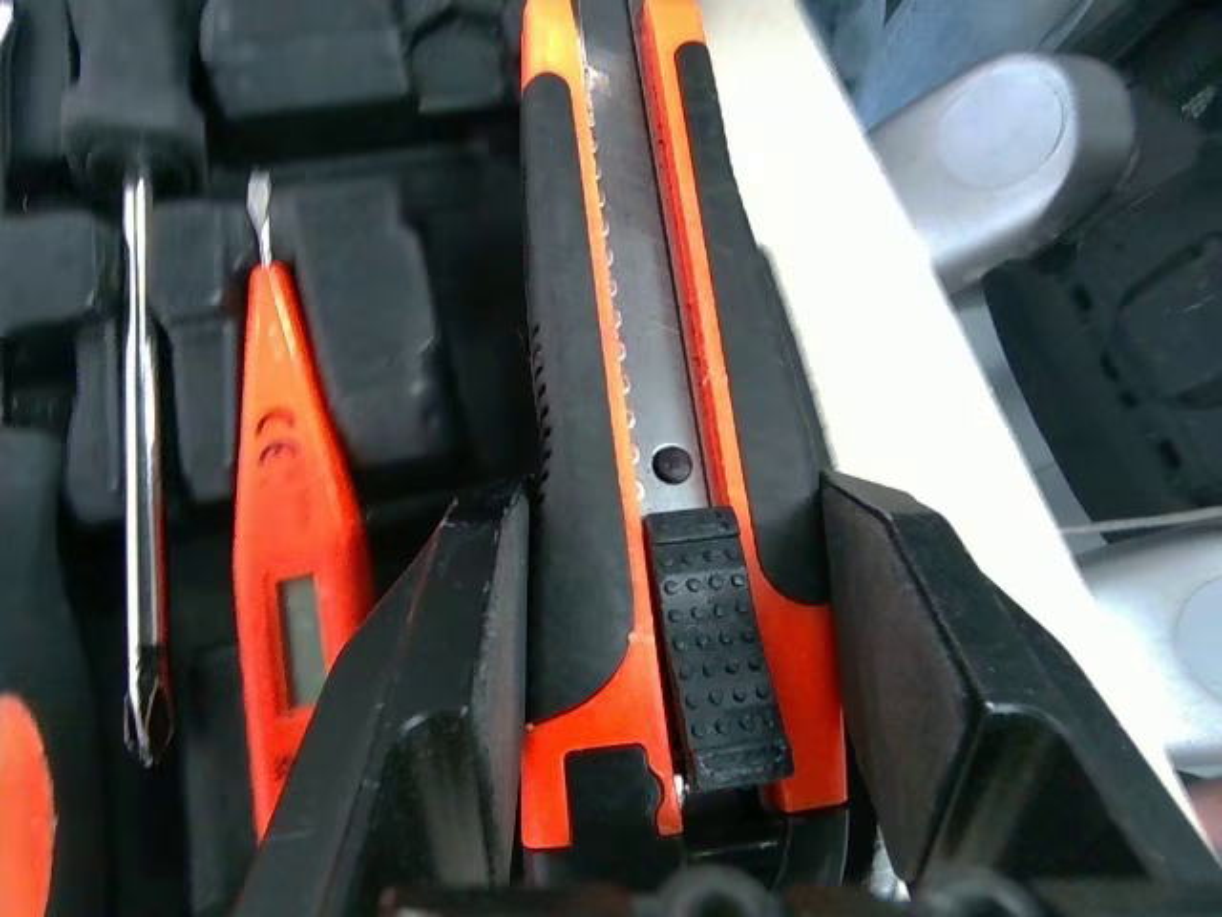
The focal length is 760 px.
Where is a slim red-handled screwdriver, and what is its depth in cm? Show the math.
Location: (287, 572)
Edge pixels: (235, 506), (355, 499)
Apparent span = √((355 - 235)² + (506 - 499)²) = 120 px
Physical span ≈ 1.7 cm
Distance from the camera = focal length · physical span / apparent span = 760 · 1.7 / 120 = 10.8 cm
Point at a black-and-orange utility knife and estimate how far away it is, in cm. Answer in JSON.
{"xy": [650, 381], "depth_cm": 11.1}
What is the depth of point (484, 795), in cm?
6.6
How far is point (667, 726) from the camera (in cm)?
8.7
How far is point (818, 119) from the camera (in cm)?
17.0
